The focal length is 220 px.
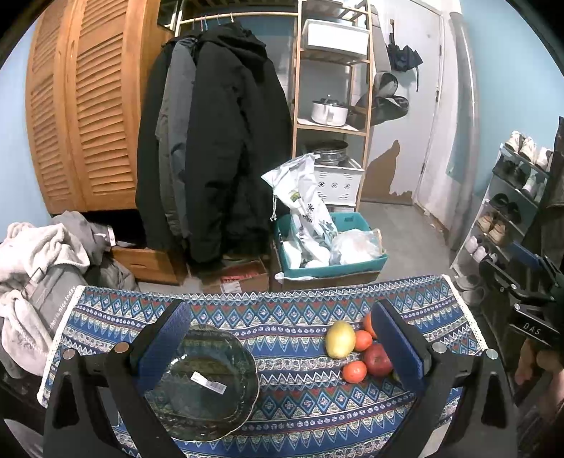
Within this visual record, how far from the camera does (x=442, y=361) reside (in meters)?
0.053

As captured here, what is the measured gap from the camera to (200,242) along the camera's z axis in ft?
2.085

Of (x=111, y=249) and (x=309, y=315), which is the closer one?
(x=309, y=315)

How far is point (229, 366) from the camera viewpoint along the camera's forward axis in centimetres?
36.1

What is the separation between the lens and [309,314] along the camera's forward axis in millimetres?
473

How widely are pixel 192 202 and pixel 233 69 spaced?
0.403 metres

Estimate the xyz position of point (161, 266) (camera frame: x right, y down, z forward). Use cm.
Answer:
(-53.5, 16.2, 86.0)

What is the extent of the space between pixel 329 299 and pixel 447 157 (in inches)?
67.90

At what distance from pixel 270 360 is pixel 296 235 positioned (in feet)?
1.351

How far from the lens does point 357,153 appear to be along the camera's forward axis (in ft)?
3.677

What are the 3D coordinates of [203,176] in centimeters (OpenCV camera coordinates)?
(-20.6, -14.1, 54.3)

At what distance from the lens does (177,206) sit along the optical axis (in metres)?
0.605

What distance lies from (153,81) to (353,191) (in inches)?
32.98

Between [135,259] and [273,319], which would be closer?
[273,319]

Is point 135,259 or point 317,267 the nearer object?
point 317,267

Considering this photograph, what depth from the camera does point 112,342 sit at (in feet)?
1.137

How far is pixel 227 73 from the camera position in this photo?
0.485m
